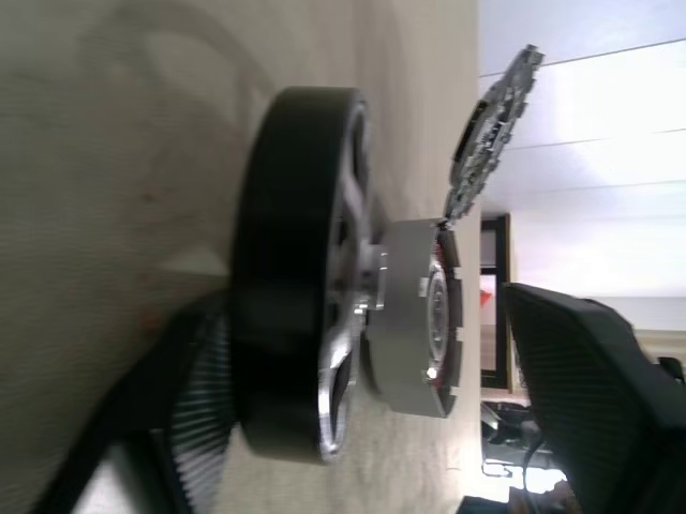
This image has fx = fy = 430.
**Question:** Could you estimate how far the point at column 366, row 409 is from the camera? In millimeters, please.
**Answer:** 184 mm

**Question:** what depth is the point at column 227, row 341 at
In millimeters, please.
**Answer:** 73 mm

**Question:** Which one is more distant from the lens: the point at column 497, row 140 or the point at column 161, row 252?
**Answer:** The point at column 497, row 140

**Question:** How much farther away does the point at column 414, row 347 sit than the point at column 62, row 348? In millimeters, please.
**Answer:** 104 mm

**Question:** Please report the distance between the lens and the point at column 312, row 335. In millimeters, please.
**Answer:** 65 mm

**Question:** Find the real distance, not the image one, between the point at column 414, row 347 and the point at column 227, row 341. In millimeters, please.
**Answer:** 109 mm

